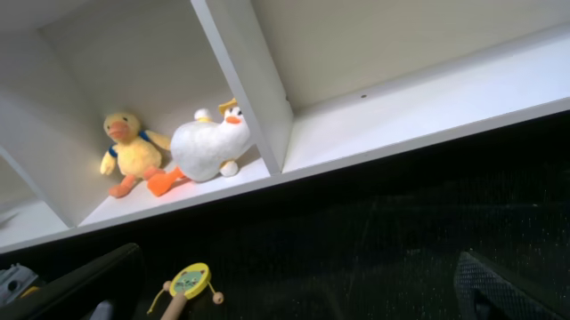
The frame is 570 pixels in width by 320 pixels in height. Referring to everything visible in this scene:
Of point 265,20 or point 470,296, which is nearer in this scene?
point 470,296

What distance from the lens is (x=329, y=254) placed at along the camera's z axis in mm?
313

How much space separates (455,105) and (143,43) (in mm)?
415

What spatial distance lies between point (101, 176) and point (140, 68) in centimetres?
18.2

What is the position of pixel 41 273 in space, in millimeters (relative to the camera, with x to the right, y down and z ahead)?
(-452, 207, 541)

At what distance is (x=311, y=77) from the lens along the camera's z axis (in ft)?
1.509

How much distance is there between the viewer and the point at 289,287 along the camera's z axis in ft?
0.973

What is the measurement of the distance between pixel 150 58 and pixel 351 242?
14.90 inches

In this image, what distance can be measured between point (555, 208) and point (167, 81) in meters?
0.486

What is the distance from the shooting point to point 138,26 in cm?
40.6

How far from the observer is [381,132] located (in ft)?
1.049

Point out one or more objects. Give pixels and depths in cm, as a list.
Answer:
- rattle (186, 284): 33.9 cm

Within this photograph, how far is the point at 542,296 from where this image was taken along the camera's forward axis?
6.4 cm

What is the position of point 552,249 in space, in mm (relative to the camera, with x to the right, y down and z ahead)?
(215, 69, 232)

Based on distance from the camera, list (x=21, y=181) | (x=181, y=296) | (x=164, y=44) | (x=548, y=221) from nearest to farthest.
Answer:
(x=548, y=221), (x=181, y=296), (x=164, y=44), (x=21, y=181)

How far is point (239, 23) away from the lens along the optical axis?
0.323 m

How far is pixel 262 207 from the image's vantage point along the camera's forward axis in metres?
0.438

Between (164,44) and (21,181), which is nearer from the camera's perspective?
(164,44)
